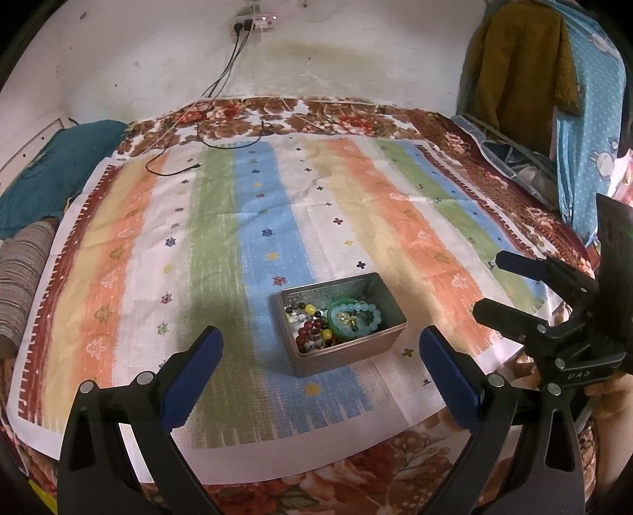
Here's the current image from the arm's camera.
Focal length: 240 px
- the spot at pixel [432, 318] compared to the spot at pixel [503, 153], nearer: The spot at pixel [432, 318].
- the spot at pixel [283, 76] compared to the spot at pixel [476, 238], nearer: The spot at pixel [476, 238].
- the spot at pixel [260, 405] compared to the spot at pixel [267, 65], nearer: The spot at pixel [260, 405].
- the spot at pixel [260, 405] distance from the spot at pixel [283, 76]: 112.3 cm.
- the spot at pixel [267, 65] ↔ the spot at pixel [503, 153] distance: 121.2 cm.
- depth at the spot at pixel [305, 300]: 32.4 cm.
